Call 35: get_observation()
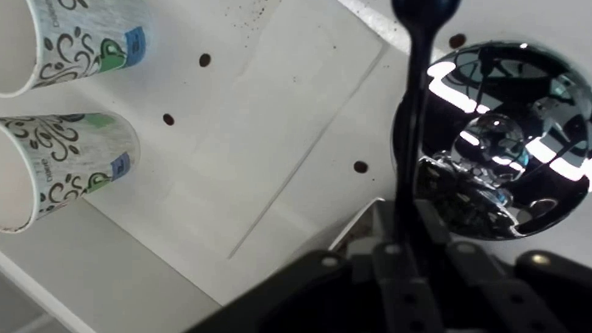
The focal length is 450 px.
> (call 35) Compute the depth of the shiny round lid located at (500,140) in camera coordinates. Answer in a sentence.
Along the camera's viewing axis, the shiny round lid located at (500,140) is 27.5 cm out.
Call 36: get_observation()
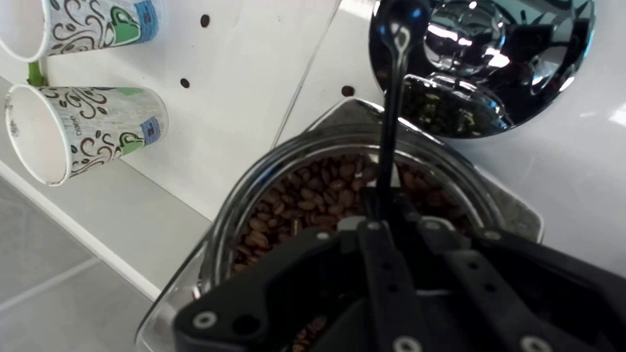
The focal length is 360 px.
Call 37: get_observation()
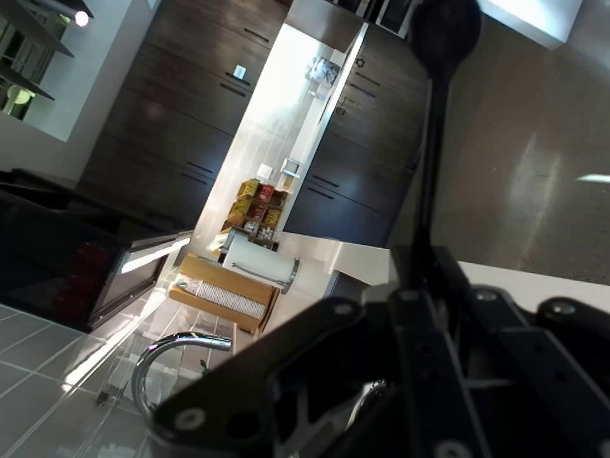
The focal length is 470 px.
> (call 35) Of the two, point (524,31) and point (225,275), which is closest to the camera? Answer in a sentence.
Of point (524,31) and point (225,275), the one in front from the camera's view is point (524,31).
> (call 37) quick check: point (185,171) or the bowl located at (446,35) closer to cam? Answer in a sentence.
Comparing how far point (185,171) and the bowl located at (446,35) are from the camera, the nearer is the bowl located at (446,35).
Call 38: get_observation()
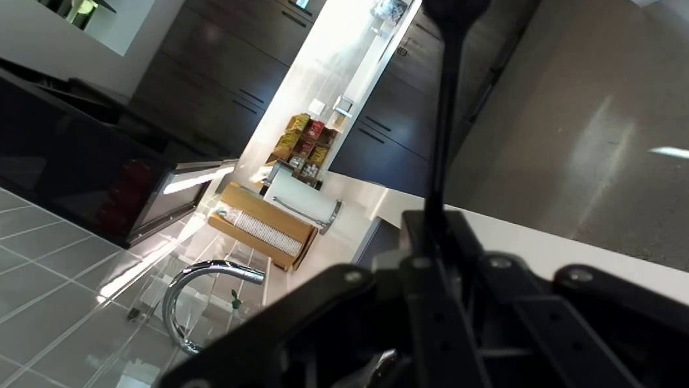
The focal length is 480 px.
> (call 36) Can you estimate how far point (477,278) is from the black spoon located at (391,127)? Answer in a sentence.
The Euclidean distance from the black spoon located at (391,127) to point (477,278) measures 6.2 cm.
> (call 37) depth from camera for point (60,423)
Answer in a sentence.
Point (60,423) sits 107.6 cm from the camera.
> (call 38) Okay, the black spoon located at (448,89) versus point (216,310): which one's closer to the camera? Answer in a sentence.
Of the black spoon located at (448,89) and point (216,310), the one in front from the camera's view is the black spoon located at (448,89).
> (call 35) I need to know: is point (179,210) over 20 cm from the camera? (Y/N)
Y
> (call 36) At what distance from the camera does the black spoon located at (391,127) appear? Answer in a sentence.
The black spoon located at (391,127) lies at roughly 13.4 cm from the camera.
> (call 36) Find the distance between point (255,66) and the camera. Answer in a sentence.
From the lens, point (255,66) is about 31.5 cm away.
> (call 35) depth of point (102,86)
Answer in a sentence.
Point (102,86) appears at a camera distance of 42.0 cm.
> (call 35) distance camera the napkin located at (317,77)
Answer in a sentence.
By my estimate, the napkin located at (317,77) is 32.9 cm from the camera.
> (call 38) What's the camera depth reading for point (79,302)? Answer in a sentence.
Relative to the camera, point (79,302) sits at a depth of 120.3 cm.
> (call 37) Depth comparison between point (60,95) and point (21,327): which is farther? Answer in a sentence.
Seen from the camera, of point (60,95) and point (21,327) the further one is point (60,95).
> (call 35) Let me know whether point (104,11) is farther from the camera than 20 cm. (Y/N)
Y
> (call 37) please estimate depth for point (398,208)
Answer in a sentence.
Relative to the camera, point (398,208) sits at a depth of 383.0 cm.
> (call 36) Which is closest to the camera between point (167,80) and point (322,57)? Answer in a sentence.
In the depth comparison of point (167,80) and point (322,57), the closer one is point (322,57).
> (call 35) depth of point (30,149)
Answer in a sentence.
The estimated depth of point (30,149) from the camera is 32.1 cm.
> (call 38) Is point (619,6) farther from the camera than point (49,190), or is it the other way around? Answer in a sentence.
Seen from the camera, of point (619,6) and point (49,190) the further one is point (619,6).
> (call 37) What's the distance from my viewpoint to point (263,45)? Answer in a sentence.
From where the picture was taken, point (263,45) is about 424.3 cm away.
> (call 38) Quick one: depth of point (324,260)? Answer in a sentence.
Along the camera's viewing axis, point (324,260) is 179.4 cm out.
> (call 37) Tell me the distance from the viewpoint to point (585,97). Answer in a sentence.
The distance between the lens and point (585,97) is 220.4 cm.
